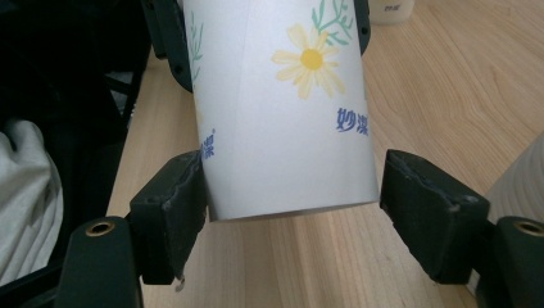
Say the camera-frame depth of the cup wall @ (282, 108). 3.0 inches
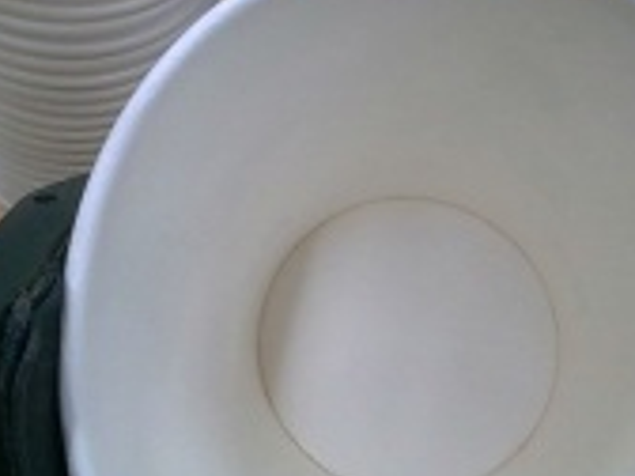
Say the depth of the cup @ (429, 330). 4.1 inches
